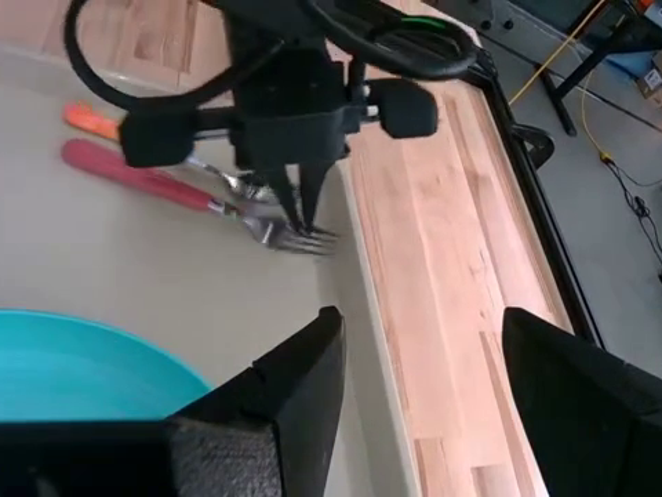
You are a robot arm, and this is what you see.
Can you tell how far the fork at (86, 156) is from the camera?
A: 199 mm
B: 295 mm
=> B
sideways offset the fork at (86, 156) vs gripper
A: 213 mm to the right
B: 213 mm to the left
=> B
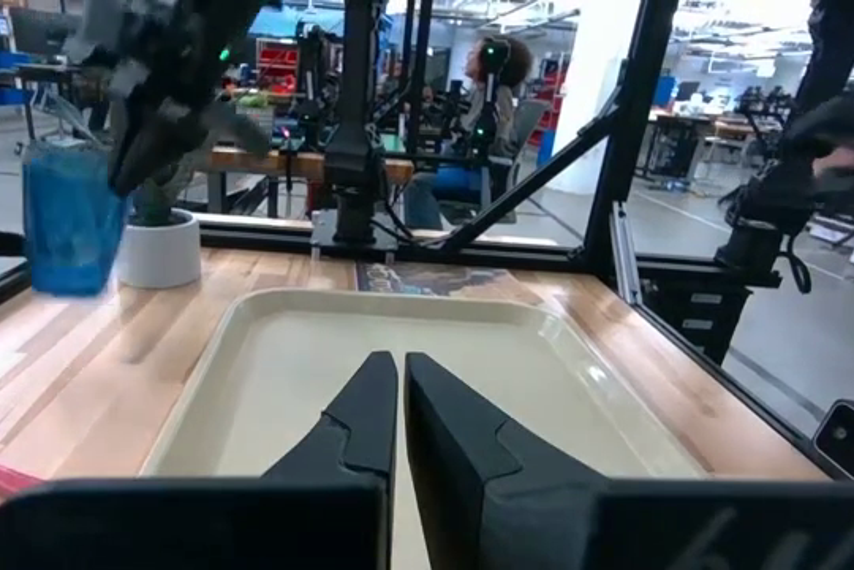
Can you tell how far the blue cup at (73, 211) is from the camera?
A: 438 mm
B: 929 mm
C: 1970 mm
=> A
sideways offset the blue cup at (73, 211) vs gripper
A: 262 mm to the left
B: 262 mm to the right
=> A
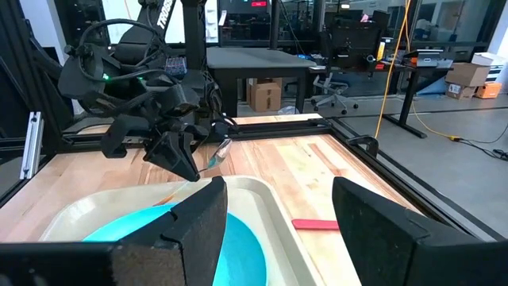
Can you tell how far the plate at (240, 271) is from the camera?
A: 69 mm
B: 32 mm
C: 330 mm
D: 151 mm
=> C
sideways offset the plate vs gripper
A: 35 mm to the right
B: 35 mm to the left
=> B
